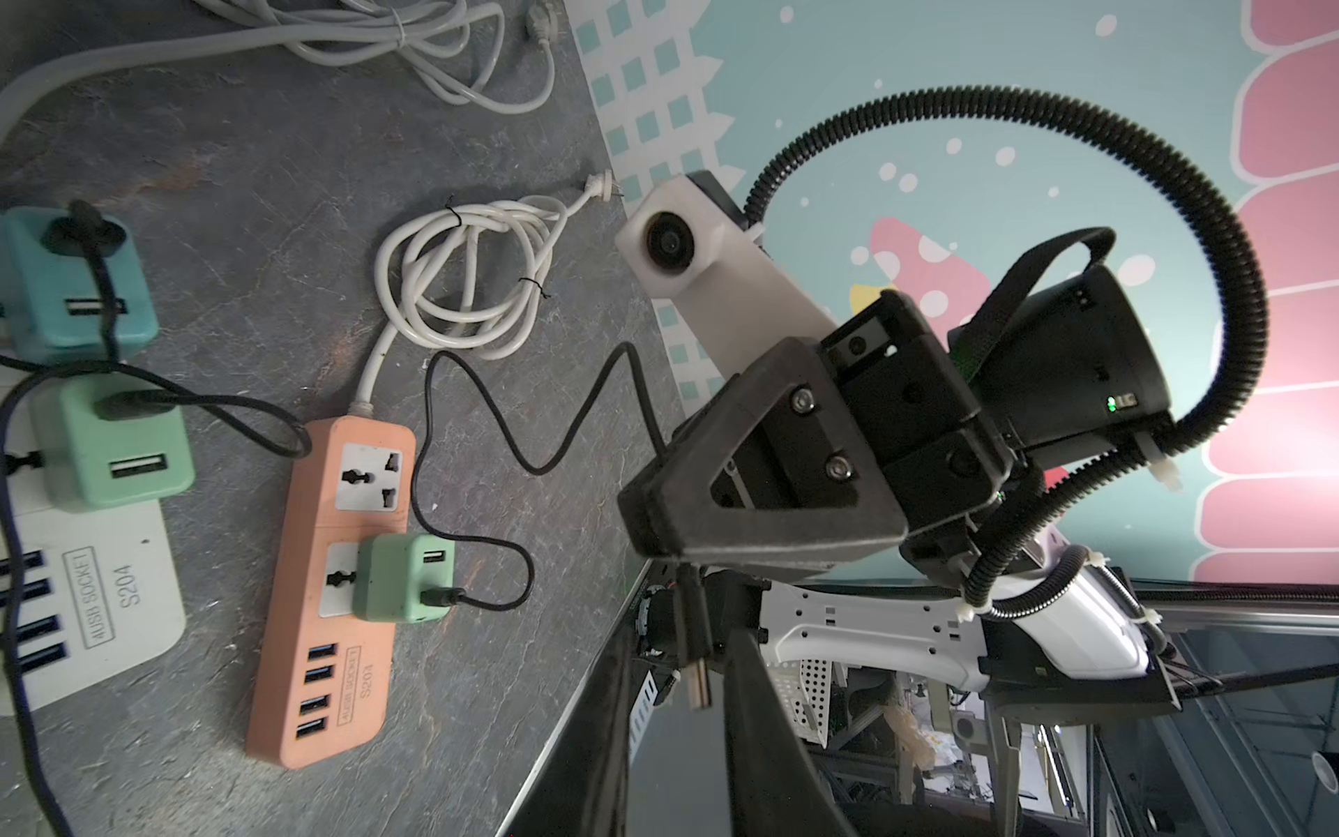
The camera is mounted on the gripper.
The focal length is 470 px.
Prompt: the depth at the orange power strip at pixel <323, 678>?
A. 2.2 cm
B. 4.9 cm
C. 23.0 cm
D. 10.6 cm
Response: C. 23.0 cm

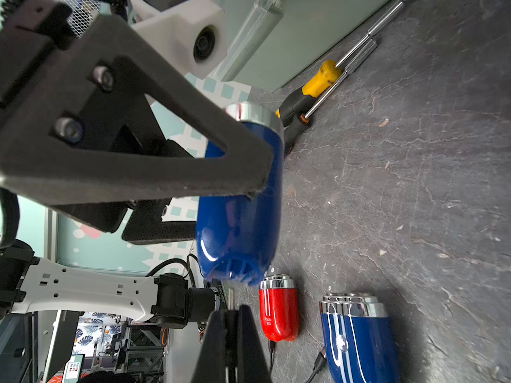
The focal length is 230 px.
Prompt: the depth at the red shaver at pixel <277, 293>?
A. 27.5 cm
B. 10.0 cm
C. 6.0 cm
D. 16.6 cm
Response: A. 27.5 cm

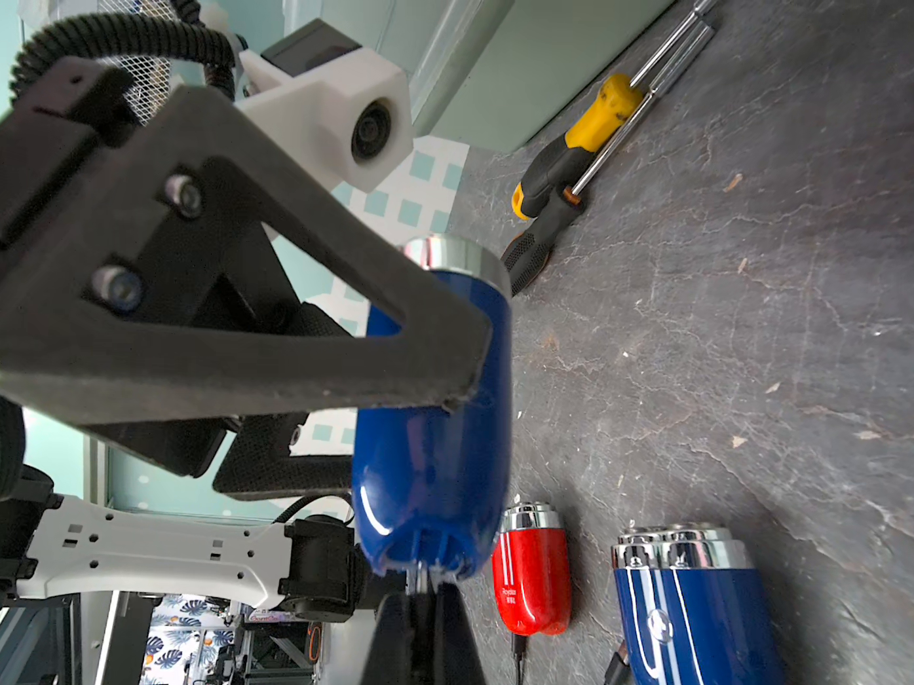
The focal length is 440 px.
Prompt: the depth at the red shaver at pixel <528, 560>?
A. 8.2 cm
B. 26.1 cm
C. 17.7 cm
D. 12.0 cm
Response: B. 26.1 cm

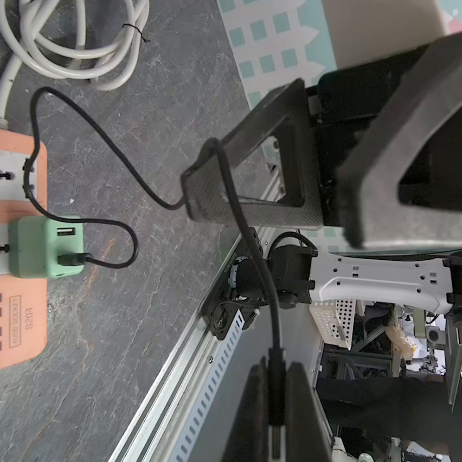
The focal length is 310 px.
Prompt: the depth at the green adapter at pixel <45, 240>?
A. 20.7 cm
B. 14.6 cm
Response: A. 20.7 cm

